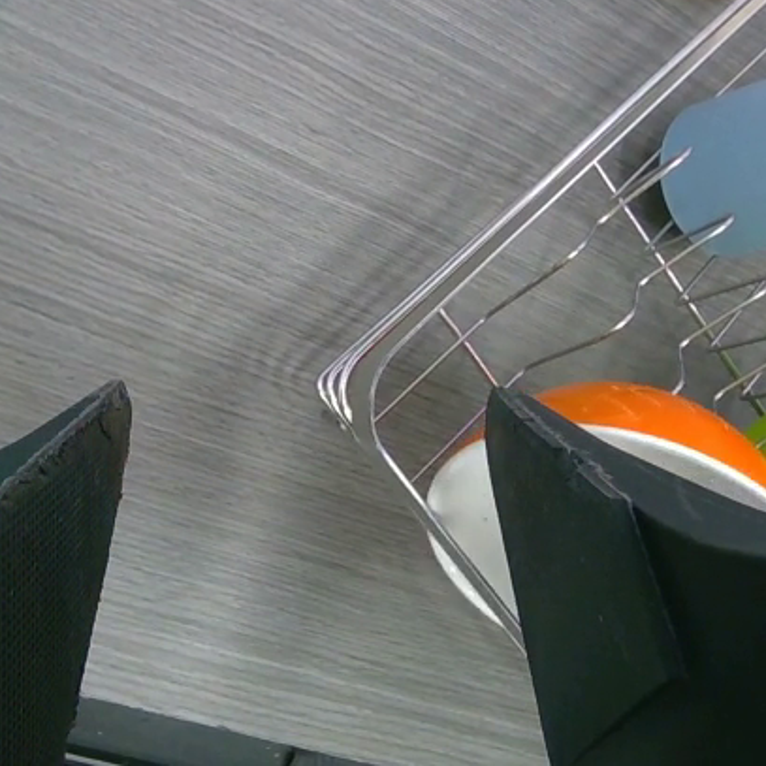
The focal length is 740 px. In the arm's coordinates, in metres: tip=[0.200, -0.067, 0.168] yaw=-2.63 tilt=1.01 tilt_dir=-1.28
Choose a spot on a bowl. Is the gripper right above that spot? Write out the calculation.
Bowl: at (631, 409)
Going straight down, the gripper lands at: (190, 400)
Offset right in the image ≈ 0.100 m
Offset up in the image ≈ -0.002 m
Image right, in the arm's axes = (cos(yaw), sin(yaw)) = (cos(-2.63), sin(-2.63)) = (-0.872, -0.490)
Image up, in the arm's axes = (-sin(yaw), cos(yaw)) = (0.490, -0.872)
Move = offset right × image right + offset up × image up = 0.100 × (-0.872, -0.490) + (-0.002) × (0.490, -0.872) = (-0.088, -0.047) m
New position = tip + move = (0.200, -0.067) + (-0.088, -0.047) = (0.112, -0.114) m
Distance to move = √((-0.088)² + (-0.047)²) = 0.100 m
Lined up (within 0.02 m)? 0.100 ≥ 0.02, so no
